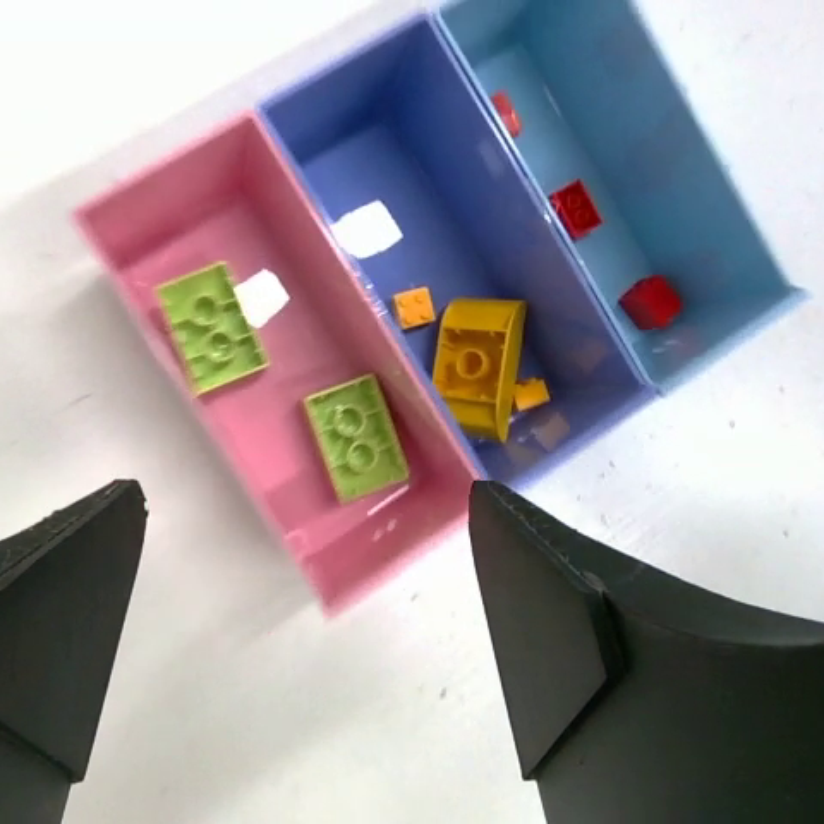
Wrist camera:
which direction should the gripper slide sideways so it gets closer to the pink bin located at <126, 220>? left
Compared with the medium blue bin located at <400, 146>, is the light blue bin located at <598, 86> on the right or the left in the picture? right
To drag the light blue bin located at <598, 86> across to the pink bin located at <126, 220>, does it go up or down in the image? down
